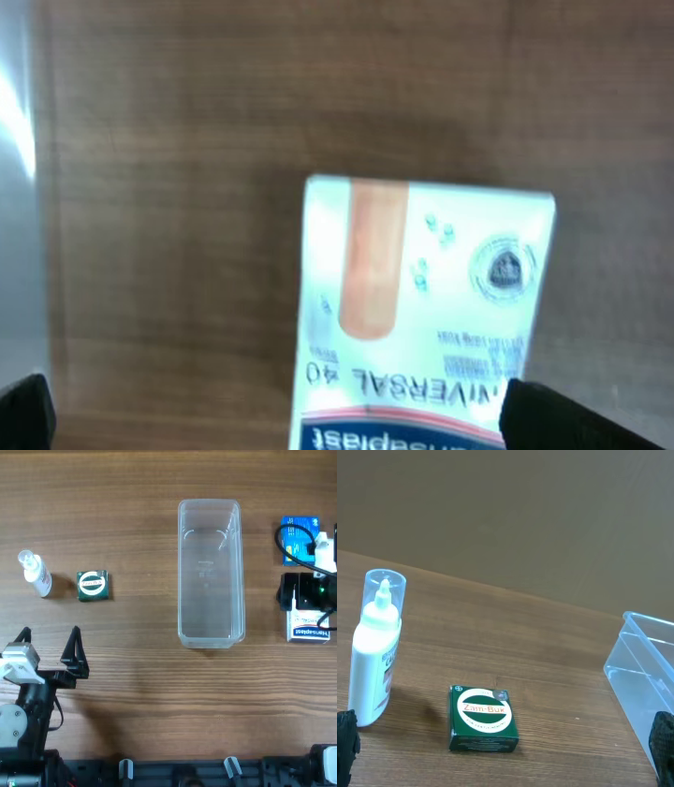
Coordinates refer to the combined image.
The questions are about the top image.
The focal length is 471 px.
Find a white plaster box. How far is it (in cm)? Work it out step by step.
Pixel: (424, 329)
Edges: (298, 323), (529, 342)
Size in the image = sqrt((529 - 298)^2 + (342 - 323)^2) = 232 px
Physical size ≈ 7.8 cm
Depth = focal length * physical size / size in the image = 471 * 7.8 / 232 = 15.8 cm
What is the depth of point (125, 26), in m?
0.197
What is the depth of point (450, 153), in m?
0.191
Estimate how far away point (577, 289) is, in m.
0.194
